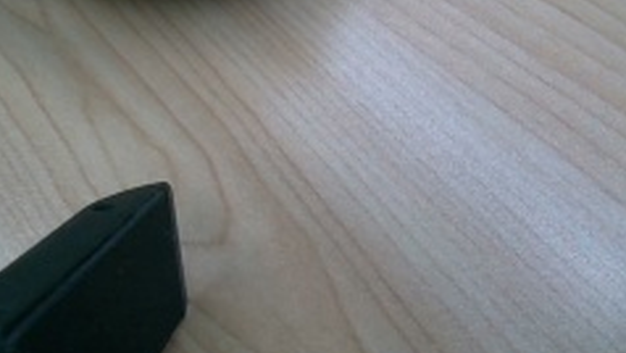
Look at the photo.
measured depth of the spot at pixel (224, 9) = 130mm
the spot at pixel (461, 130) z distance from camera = 109mm
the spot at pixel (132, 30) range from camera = 130mm
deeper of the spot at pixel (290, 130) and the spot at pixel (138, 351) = The spot at pixel (290, 130)
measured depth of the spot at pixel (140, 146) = 117mm
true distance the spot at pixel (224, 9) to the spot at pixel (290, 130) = 36mm
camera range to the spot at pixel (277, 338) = 97mm
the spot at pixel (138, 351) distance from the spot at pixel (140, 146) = 55mm
